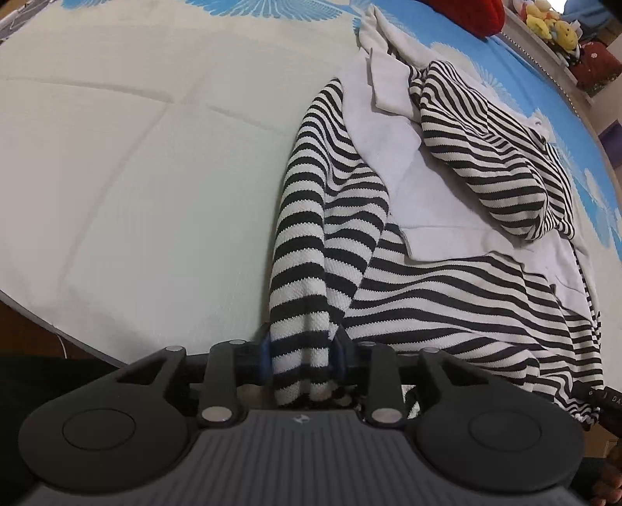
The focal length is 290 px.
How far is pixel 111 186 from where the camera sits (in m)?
0.181

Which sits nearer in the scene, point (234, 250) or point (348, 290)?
point (348, 290)

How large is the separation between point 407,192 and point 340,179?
5.6 centimetres

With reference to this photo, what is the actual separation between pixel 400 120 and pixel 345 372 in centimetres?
24.0

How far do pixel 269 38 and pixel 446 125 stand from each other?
0.787ft

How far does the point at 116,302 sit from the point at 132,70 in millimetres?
246

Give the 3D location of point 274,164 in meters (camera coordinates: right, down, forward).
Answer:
(-0.025, -0.079, 0.224)

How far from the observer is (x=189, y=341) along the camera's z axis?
167mm

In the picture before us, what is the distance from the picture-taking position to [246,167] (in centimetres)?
21.7

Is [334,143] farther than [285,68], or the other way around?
[285,68]

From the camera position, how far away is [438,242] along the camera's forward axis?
198 mm

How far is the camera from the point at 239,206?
20.5cm

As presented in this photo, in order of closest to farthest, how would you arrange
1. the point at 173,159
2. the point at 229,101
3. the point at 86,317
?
the point at 86,317, the point at 173,159, the point at 229,101

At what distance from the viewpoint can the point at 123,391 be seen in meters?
0.061

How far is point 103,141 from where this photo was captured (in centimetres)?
19.0

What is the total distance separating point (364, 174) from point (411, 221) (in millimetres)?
49

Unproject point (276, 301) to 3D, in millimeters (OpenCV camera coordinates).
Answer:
(-14, 19, 137)

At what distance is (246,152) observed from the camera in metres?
0.221

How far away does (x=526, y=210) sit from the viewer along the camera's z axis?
0.208 meters

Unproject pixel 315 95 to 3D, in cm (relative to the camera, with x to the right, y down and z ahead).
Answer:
(1.0, -17.1, 26.4)

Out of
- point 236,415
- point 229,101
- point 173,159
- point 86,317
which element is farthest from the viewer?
point 229,101

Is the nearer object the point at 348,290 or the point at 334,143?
the point at 348,290

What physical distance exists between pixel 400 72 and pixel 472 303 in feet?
0.870
